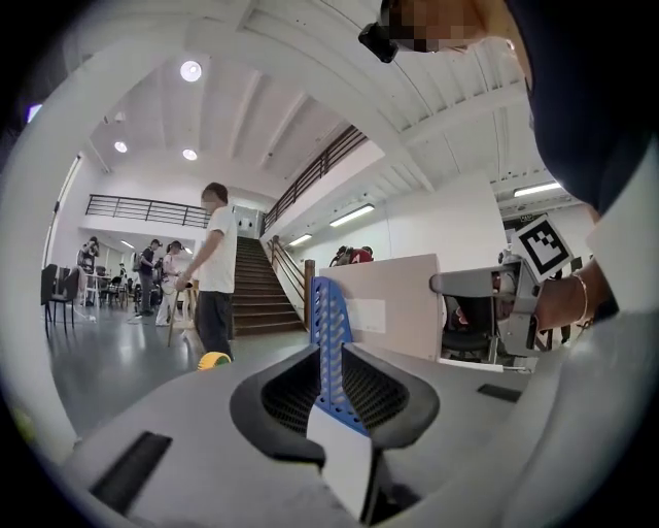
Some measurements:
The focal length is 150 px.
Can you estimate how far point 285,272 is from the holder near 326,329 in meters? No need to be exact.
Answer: Approximately 3.6 m
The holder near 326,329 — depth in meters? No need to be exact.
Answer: Approximately 0.3 m
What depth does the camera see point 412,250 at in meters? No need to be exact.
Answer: Approximately 2.7 m
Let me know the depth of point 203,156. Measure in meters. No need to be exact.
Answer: Approximately 4.7 m
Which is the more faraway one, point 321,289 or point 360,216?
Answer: Point 360,216
